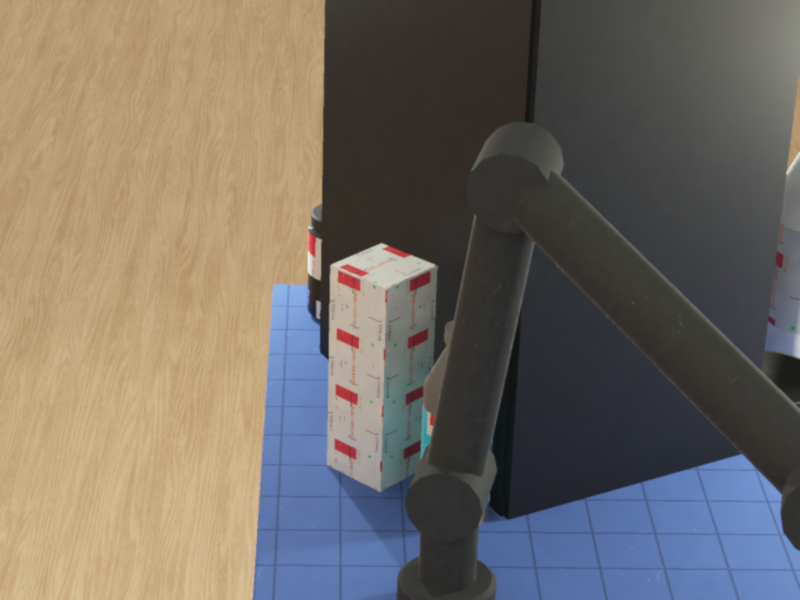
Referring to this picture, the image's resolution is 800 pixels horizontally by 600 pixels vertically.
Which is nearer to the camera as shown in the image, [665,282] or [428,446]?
[665,282]

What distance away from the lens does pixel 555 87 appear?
1.575 metres

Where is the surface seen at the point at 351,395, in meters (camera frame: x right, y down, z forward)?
(-0.043, 0.085, 1.760)

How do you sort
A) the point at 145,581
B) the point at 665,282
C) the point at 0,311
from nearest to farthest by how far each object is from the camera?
the point at 665,282, the point at 145,581, the point at 0,311

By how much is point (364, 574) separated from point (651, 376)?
1.036 feet

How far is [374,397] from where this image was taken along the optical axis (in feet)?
5.709

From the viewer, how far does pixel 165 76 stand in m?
4.620

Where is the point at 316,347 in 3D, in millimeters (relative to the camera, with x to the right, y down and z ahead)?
(-85, 49, 2026)

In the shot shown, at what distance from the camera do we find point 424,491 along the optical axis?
1.528m

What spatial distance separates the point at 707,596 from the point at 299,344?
563 mm

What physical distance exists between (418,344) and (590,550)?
0.234 meters

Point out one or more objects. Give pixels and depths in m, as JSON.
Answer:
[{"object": "box", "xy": [379, 363], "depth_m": 1.722}]

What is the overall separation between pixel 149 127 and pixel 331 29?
2518 mm

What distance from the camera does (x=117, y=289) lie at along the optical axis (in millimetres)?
3590

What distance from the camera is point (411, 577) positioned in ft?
5.227

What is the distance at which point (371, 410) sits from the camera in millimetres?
1748

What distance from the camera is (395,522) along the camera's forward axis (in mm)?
1731

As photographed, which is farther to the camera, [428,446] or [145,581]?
[145,581]
